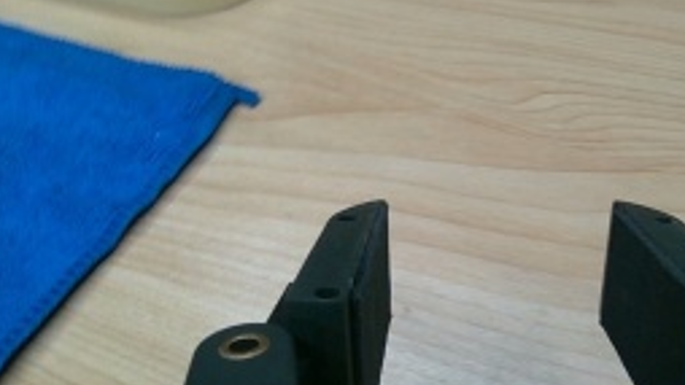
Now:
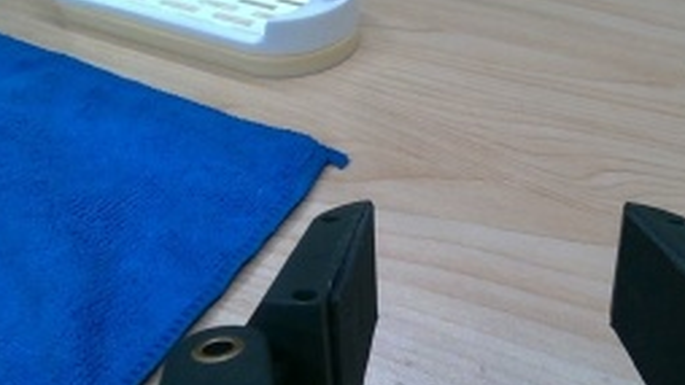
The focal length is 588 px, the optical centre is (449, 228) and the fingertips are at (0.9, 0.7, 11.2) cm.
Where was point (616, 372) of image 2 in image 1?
[553, 303]
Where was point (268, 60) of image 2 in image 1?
out of view
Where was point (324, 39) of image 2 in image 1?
out of view
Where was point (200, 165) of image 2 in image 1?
[91, 112]
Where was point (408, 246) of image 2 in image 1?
[326, 184]
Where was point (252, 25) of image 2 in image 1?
out of view
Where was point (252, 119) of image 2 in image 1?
[150, 60]
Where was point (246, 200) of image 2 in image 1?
[142, 146]
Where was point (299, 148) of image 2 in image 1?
[201, 87]
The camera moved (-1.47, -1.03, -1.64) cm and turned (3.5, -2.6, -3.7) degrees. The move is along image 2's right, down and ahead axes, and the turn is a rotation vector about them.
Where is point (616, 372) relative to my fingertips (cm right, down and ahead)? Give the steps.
Same point in image 1: (553, 303)
Lens distortion: small
With the camera's turn undone = (553, 303) rotated by (-3.5, 2.6, 3.7) degrees = (576, 348)
Shift in x = 576 - 616 = -40 px
Pixels from centre = 576 - 449 = 127 px
Depth = (focal length * move right - pixels from centre * move ahead) / shift = (588 * (-1.47) - 127 * (-1.64)) / (-40) = (-864.36 - (-208.28)) / (-40) = -656.08 / (-40) = 16.4 cm
Right of the camera = (x - centre x) * depth / focal length = (616 - 449) * 16.4 / 588 = 4.7 cm
Down from the camera = (y - centre y) * depth / focal length = (372 - 228) * 16.4 / 588 = 4.0 cm
From the fingertips = (right, down, depth) - fingertips = (4.7, 4.0, 16.4) - (0.9, 0.7, 11.2) = (3.8, 3.3, 5.2) cm
Is that point where the fingertips would close? no
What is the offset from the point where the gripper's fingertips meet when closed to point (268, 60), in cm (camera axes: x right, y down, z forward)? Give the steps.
Same point in image 1: out of view, so can't triangulate
Estimated depth ≈ 24.9 cm
Right of the camera = (x - centre x) * depth / focal length = (268 - 449) * 24.9 / 588 = -7.7 cm
Down from the camera = (y - centre y) * depth / focal length = (60 - 228) * 24.9 / 588 = -7.1 cm
From the fingertips = (right, down, depth) - fingertips = (-7.7, -7.1, 24.9) - (0.9, 0.7, 11.2) = (-8.6, -7.8, 13.7) cm
Is that point where the fingertips would close? no
